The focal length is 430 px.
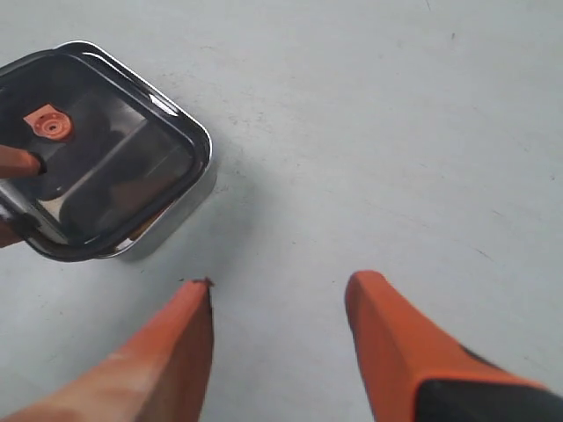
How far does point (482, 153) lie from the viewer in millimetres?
423

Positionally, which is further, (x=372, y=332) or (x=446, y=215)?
(x=446, y=215)

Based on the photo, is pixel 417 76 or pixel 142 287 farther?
pixel 417 76

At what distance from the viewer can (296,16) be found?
0.510 m

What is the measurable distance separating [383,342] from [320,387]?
11.86 inches

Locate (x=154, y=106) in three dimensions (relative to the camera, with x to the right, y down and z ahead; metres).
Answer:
(-0.117, -0.081, 0.405)

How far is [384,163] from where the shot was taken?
1.405 feet

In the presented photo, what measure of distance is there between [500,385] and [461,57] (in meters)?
0.467

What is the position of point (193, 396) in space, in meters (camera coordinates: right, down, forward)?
(-0.017, 0.040, 0.087)

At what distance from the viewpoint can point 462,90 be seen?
452 mm

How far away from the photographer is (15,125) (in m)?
0.403

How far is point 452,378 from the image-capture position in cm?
6.9

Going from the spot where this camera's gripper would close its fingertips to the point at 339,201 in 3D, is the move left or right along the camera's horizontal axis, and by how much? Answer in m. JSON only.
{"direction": "right", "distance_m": 0.056}

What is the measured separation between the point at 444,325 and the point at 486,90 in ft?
0.799

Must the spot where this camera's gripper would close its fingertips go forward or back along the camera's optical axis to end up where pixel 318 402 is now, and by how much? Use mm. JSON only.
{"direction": "forward", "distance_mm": 233}

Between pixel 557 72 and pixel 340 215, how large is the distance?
0.273 m

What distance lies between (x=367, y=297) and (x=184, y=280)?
1.064ft

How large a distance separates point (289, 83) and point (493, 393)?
0.438m

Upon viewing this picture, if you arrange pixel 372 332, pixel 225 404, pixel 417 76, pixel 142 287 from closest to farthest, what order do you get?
pixel 372 332, pixel 225 404, pixel 142 287, pixel 417 76

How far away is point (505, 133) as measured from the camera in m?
0.429

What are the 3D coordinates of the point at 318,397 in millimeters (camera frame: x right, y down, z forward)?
(31, 165, 354)

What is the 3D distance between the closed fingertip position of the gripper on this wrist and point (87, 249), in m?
0.271

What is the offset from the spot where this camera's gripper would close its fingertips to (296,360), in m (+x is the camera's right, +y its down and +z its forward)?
(0.012, 0.107, 0.246)

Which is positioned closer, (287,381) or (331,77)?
(287,381)

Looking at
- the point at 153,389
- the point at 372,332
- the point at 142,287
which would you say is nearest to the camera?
the point at 153,389

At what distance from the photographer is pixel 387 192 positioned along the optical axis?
0.416m

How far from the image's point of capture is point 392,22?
0.494 m
